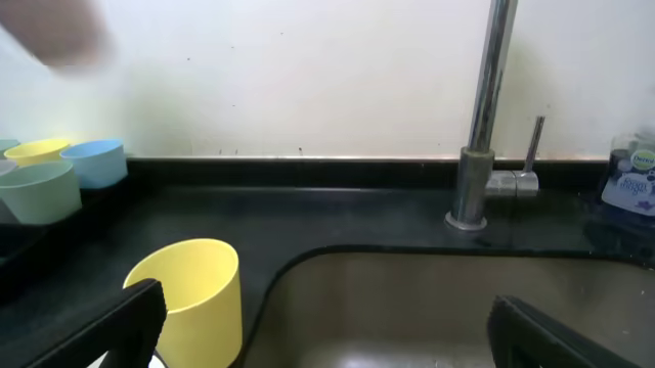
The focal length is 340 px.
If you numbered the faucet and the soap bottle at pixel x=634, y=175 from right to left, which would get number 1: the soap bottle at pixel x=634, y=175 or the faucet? the soap bottle
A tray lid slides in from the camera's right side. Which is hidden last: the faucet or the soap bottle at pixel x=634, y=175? the faucet
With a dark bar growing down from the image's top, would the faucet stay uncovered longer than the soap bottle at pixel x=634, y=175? no
